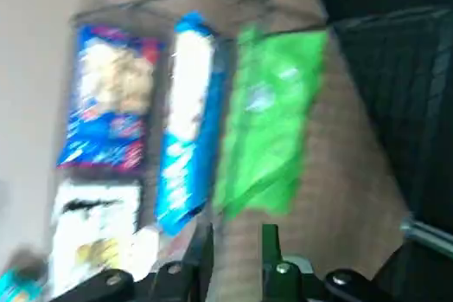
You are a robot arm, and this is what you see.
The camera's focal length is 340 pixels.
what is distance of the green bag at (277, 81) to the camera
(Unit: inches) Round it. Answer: 8
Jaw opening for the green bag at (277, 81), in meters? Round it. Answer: 0.05
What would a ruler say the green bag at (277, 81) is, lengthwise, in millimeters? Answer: 105
